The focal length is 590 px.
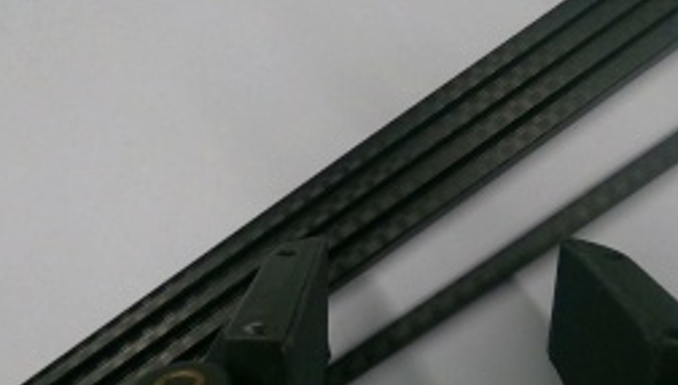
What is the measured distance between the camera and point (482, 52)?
0.453 feet

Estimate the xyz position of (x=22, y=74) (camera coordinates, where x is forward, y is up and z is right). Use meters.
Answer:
(0.154, 0.029, -0.078)

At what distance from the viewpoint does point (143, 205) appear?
5.21 inches

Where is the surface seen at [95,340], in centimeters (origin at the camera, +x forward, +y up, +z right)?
(11.6, -2.9, -4.7)

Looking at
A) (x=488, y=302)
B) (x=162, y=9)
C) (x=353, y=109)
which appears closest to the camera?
(x=488, y=302)

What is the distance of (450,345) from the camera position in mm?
109

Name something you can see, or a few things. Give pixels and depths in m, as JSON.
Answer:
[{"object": "single chopstick", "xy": [622, 181], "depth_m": 0.118}]

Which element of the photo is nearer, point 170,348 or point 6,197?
point 170,348

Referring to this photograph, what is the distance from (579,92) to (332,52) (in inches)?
2.29

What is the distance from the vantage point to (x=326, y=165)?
12.6 centimetres

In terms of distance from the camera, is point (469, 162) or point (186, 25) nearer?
point (469, 162)

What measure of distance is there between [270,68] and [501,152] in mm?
59

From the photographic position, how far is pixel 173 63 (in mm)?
149

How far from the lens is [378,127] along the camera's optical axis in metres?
0.133

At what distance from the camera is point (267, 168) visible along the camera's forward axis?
13.2cm

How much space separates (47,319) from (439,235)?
0.083 metres

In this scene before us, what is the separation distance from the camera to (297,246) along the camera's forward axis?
0.094 m

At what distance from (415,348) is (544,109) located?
59 millimetres
